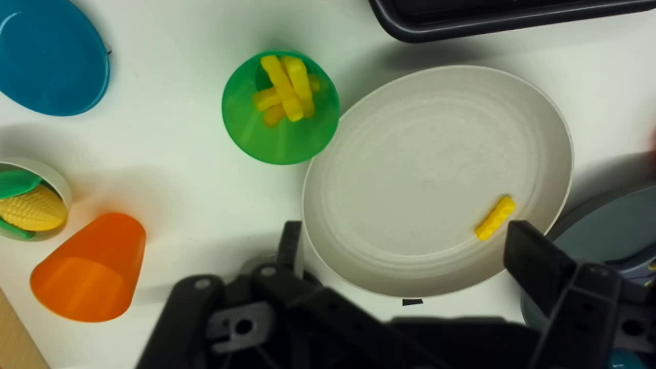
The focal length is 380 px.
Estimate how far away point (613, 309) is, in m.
0.091
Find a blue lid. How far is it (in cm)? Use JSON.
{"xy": [51, 56], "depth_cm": 28.8}
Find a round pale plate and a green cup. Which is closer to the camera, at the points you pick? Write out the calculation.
Round pale plate: pixel (420, 164), depth ≈ 35.9 cm
Green cup: pixel (279, 143), depth ≈ 28.6 cm
Comparison: 28.6 < 35.9
Closer: green cup
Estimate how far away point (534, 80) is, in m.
0.331
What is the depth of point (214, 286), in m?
0.106
